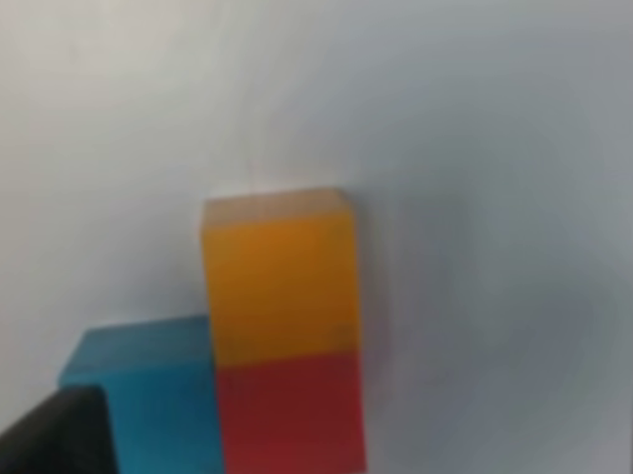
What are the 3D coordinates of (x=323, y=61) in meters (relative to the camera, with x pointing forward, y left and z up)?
(0.230, -0.002, 0.053)

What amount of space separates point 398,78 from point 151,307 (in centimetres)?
10.5

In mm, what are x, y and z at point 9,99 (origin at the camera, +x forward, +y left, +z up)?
(221, 87, 39)

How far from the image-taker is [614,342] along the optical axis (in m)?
0.269

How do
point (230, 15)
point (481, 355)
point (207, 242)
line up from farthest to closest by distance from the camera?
point (481, 355) → point (230, 15) → point (207, 242)

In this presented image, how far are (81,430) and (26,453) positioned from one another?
1.3 centimetres

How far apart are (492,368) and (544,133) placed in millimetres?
83

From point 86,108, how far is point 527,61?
0.135m

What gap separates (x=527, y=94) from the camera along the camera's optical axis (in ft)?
0.791

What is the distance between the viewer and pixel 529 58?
238 mm

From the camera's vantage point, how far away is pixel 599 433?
278mm

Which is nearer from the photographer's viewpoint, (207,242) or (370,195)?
(207,242)

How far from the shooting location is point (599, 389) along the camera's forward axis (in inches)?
10.76

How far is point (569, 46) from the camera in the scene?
0.239 metres

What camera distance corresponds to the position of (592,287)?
0.262 metres

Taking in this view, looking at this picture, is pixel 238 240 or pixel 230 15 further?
pixel 230 15

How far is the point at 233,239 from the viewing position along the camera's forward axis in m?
0.195

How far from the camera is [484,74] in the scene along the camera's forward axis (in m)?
0.237

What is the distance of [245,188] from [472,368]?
10.1 cm

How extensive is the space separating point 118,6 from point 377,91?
79mm

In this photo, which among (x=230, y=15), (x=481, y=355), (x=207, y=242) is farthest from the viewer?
(x=481, y=355)

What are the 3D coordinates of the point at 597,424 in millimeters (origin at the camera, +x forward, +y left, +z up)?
(277, -102, -68)

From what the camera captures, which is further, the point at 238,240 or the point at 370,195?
the point at 370,195
